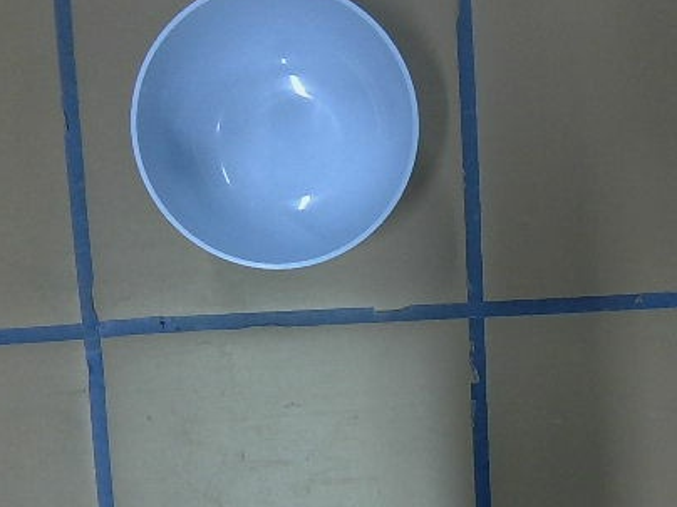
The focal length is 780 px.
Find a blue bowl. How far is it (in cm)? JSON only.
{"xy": [275, 122], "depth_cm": 46.4}
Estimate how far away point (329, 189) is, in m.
0.466
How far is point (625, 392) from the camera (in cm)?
49.5
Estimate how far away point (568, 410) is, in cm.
49.6
